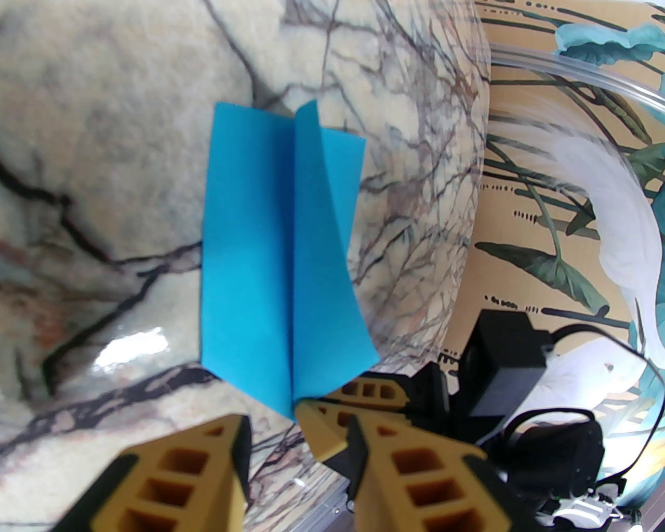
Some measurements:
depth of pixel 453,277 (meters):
0.545
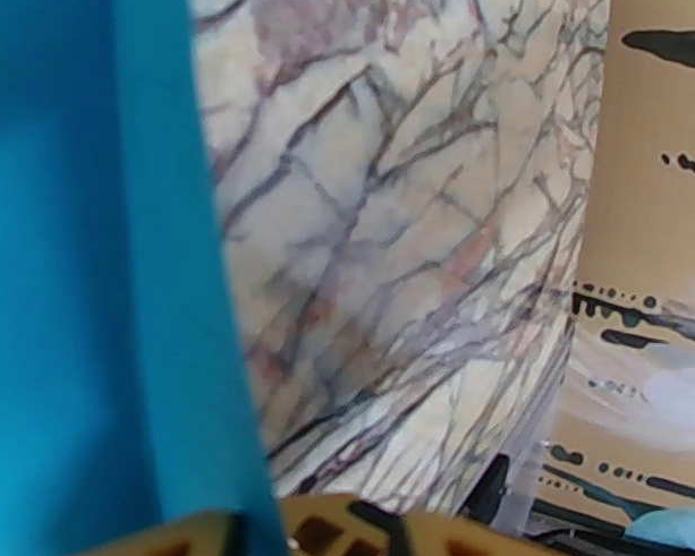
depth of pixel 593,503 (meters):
0.837
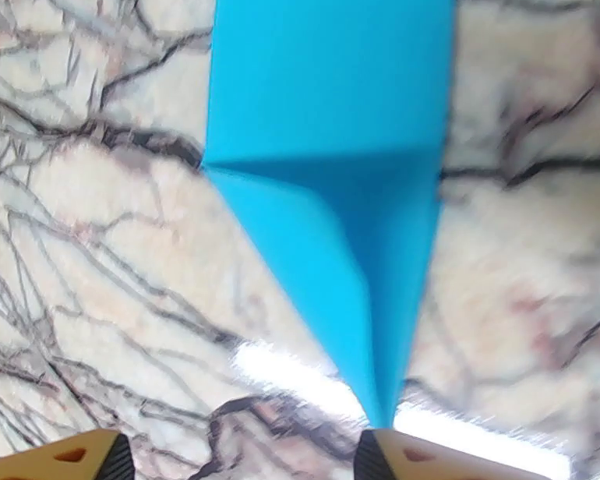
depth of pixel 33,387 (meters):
0.292
